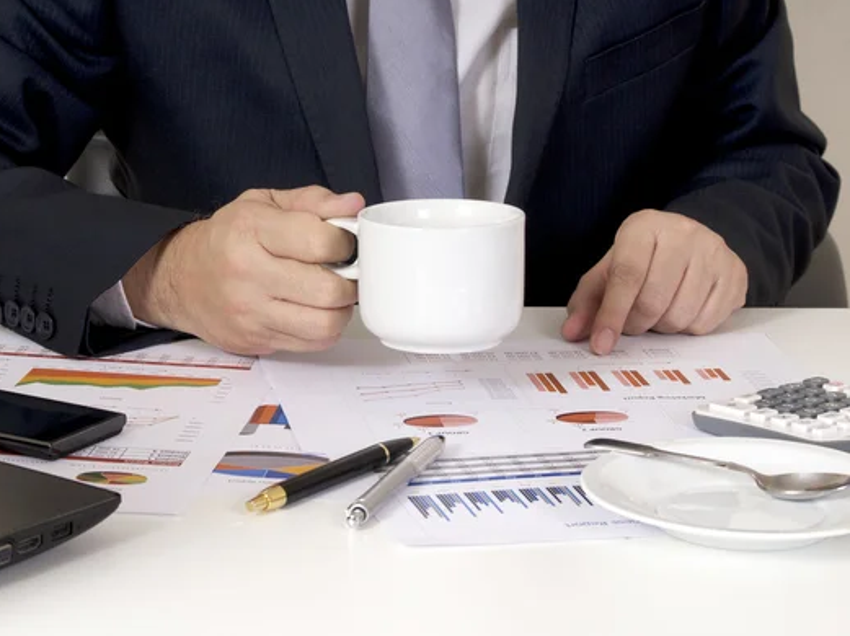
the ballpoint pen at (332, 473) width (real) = 1.1 cm
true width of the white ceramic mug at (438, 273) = 7.7 cm
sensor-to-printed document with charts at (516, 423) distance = 111.6 cm
